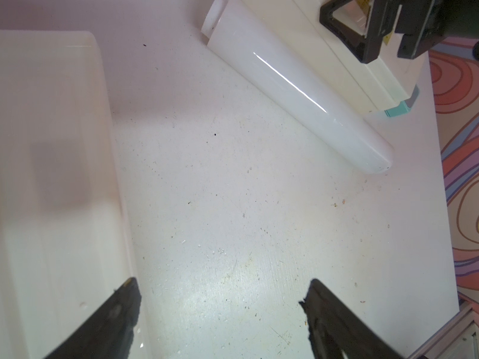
- which way to nudge the arm for the glossy white plastic wrap roll @ column 245, row 44, left or right
- right
- How much more must the gripper move forward for its fingers to be level with the glossy white plastic wrap roll @ column 245, row 44? A rough figure will do.
- 20 cm
